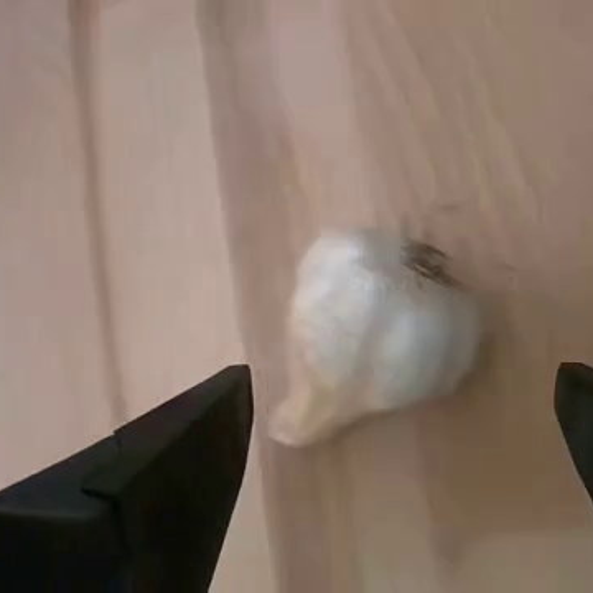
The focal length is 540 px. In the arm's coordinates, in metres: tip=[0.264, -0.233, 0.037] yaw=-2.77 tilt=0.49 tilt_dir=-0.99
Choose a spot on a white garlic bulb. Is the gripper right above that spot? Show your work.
White garlic bulb: pixel (373, 336)
Spot straight below the gripper: (402, 393)
Error right in the image ~ -0.006 m
Error up in the image ~ 0.012 m
Image right, in the arm's axes = (cos(yaw), sin(yaw)) = (cos(-2.77), sin(-2.77)) = (-0.932, -0.363)
Image up, in the arm's axes = (-sin(yaw), cos(yaw)) = (0.363, -0.932)
Move = error right * image right + error up * image up = -0.006 * (-0.932, -0.363) + 0.012 * (0.363, -0.932) = (0.010, -0.009) m
Target = tip + move = (0.264, -0.233) + (0.010, -0.009) = (0.274, -0.242) m
Length of the move = sqrt(0.010**2 + (-0.009)**2) = 0.013 m
Lined up (within 0.02 m)? 0.013 < 0.02, so yes
